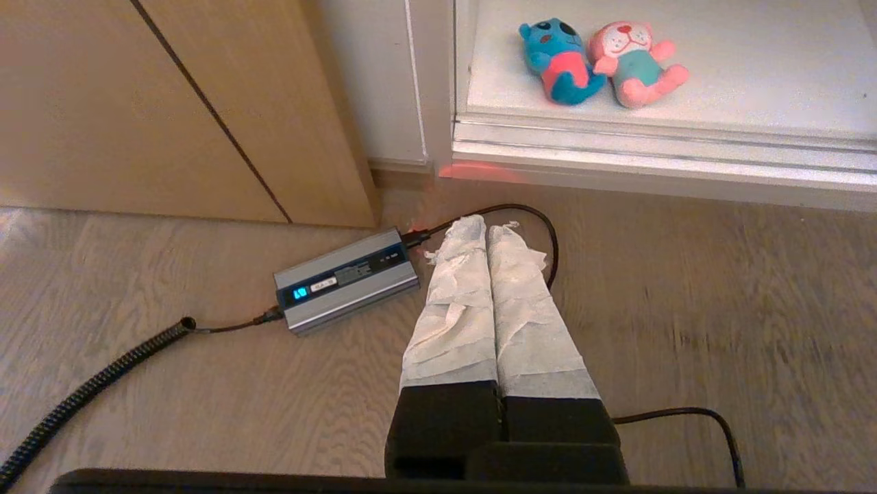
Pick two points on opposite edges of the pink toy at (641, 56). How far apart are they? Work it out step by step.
Real size ≈ 12.1 cm
Endpoints: (608, 76), (669, 41)
Apparent size = √((669 - 608)² + (76 - 41)²) = 70 px
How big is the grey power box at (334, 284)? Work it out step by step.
Real size ≈ 21.7 cm
Endpoints: (280, 306), (407, 256)
Apparent size = √((407 - 280)² + (306 - 256)²) = 136 px
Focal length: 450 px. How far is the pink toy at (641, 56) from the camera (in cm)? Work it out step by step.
Distance = focal length × real size / apparent size = 450 × 12.1 / 70 = 77.8 cm
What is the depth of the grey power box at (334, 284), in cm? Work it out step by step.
Distance = focal length × real size / apparent size = 450 × 21.7 / 136 = 71.8 cm
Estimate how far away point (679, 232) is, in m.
0.799
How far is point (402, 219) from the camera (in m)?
0.830
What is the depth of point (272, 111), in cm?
54.1
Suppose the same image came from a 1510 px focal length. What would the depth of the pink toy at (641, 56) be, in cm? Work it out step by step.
Distance = focal length × real size / apparent size = 1510 × 12.1 / 70 = 261.0 cm
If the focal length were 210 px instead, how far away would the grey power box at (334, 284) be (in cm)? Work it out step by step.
Distance = focal length × real size / apparent size = 210 × 21.7 / 136 = 33.5 cm
